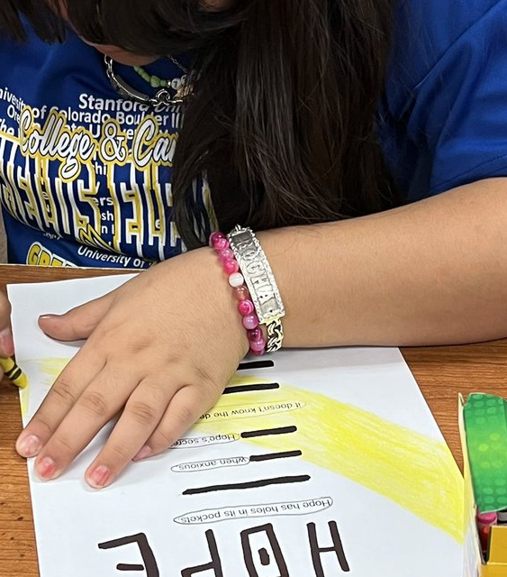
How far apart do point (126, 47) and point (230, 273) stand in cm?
16

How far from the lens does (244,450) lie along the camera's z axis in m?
0.64

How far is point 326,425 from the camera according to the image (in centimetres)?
66

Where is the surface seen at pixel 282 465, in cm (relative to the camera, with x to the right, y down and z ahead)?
(2, 10, 63)

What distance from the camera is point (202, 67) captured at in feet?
2.49

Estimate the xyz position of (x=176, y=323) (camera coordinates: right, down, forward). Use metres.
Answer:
(-0.05, 0.02, 0.68)

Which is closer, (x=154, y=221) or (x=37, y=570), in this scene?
(x=37, y=570)

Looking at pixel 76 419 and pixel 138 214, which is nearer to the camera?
pixel 76 419

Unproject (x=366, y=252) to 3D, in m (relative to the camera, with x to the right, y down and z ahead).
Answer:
(0.07, -0.02, 0.73)

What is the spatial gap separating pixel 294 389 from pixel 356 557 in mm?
141

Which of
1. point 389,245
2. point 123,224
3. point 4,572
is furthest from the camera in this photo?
point 123,224

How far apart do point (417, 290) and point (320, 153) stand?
0.13m

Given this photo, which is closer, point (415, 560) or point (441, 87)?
point (415, 560)

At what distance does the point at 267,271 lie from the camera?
27.9 inches

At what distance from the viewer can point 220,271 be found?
2.33 feet

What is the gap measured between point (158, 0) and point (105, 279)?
0.24m

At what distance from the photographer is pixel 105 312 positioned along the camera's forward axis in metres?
0.71

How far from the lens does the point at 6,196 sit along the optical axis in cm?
90

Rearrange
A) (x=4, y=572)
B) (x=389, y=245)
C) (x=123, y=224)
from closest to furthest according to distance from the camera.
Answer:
(x=4, y=572) → (x=389, y=245) → (x=123, y=224)

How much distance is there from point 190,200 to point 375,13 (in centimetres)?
20

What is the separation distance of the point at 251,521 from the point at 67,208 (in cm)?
36

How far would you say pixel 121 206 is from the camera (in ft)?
2.79

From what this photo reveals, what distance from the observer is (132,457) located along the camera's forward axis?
626 millimetres
